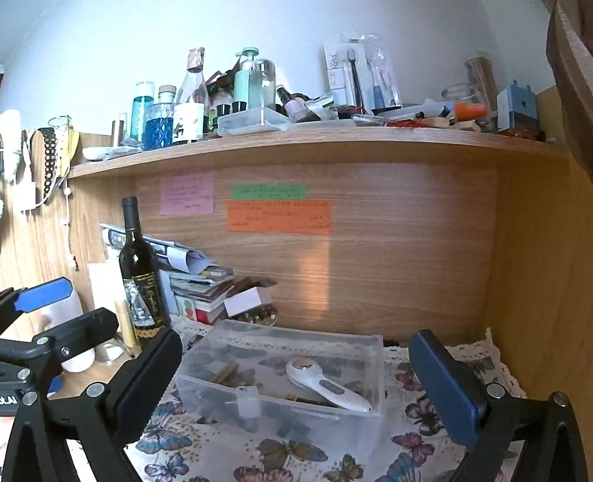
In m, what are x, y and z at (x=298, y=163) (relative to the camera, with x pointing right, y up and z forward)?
(0.004, 0.135, 0.460)

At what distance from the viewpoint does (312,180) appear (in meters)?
0.478

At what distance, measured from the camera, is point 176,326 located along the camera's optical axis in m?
0.460

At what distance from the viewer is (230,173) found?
0.511m

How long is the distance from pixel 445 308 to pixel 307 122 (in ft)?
1.371

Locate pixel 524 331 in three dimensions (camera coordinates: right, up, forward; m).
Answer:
(0.319, -0.120, 0.265)

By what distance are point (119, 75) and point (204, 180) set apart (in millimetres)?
480

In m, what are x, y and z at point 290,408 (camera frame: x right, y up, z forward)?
(-0.006, -0.171, 0.242)

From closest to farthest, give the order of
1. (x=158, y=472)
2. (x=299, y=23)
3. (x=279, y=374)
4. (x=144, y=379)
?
(x=144, y=379) → (x=158, y=472) → (x=279, y=374) → (x=299, y=23)

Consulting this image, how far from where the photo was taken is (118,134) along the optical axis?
37.1 centimetres

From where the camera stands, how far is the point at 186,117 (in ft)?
1.050

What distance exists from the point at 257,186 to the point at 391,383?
16.21 inches

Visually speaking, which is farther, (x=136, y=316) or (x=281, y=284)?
(x=281, y=284)

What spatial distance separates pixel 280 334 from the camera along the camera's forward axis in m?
0.413

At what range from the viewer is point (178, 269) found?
0.486 m

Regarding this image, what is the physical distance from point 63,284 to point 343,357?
414 mm

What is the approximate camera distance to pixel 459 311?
17.62 inches

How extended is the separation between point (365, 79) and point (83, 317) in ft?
1.557

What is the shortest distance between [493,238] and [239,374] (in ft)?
1.646

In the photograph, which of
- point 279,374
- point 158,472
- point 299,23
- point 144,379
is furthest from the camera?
point 299,23

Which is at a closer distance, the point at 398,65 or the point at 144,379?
the point at 144,379

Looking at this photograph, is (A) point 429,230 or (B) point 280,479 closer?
(B) point 280,479

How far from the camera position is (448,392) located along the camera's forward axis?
68 millimetres
